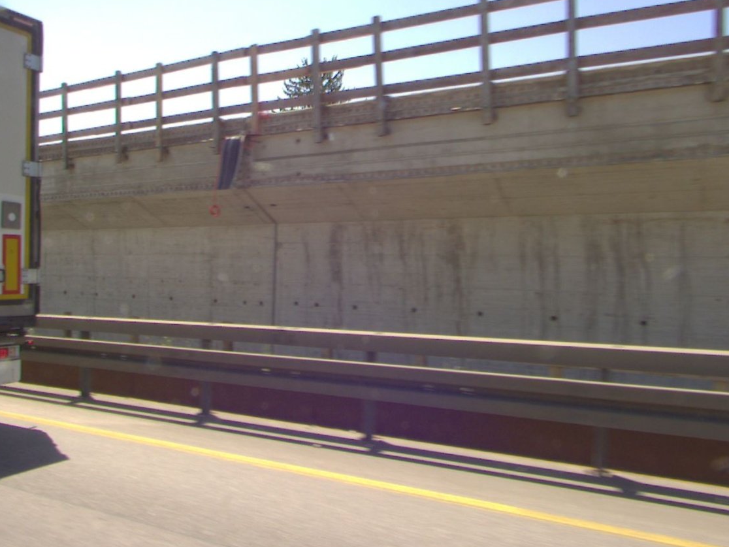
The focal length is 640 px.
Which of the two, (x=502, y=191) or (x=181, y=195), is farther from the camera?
(x=181, y=195)

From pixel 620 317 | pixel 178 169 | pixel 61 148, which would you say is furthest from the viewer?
pixel 178 169

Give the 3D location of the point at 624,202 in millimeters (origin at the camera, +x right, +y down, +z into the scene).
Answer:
(3530, -932, 9031)

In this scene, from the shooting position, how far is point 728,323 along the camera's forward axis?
345 inches

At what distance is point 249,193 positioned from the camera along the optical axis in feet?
36.3

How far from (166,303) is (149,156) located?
305 centimetres

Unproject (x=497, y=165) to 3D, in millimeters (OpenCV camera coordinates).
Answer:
(1816, -1438, 9009)

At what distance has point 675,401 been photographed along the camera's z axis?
29.8 feet

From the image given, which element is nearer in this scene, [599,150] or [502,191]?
[599,150]

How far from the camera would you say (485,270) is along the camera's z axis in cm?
1018

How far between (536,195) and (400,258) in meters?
2.53

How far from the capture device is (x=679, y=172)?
8.21 m

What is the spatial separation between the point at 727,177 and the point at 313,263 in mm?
6421

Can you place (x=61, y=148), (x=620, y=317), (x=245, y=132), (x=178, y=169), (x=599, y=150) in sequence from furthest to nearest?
(x=178, y=169)
(x=245, y=132)
(x=620, y=317)
(x=599, y=150)
(x=61, y=148)

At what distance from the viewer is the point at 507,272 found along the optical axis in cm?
1003

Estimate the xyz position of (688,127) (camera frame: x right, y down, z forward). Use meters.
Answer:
(3.86, -1.69, 7.94)

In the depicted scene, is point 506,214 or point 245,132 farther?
point 245,132

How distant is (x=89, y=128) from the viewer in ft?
41.3

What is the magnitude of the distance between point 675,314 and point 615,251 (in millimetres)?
1114

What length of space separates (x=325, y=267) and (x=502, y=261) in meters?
3.17

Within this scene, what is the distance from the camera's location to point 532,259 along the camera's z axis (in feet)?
32.3

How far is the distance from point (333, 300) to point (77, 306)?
22.5 feet

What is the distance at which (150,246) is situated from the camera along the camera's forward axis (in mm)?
13486
